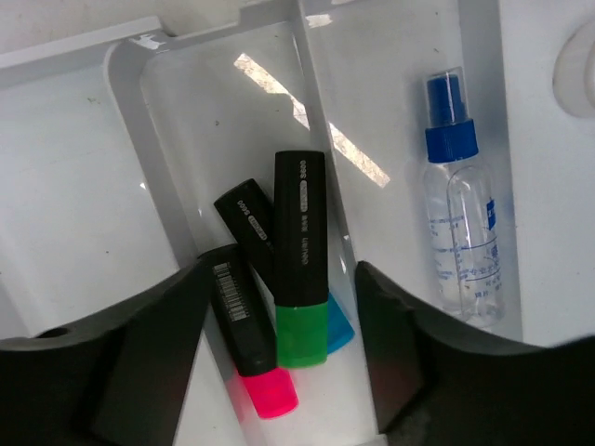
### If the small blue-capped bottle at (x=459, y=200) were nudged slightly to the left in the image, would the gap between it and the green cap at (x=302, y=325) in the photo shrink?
yes

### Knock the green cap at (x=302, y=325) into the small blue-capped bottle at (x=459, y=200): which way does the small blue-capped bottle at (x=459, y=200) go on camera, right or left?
right

